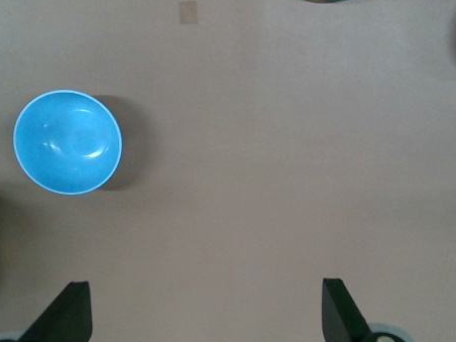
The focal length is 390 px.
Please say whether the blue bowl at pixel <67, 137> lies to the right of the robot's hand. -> No.
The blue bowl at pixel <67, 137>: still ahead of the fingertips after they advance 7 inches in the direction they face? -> Yes.
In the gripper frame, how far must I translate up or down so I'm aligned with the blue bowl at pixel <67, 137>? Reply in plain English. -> For the arm to point straight at the blue bowl at pixel <67, 137>, its up/down shift in the gripper's own frame is 1.3 inches up.
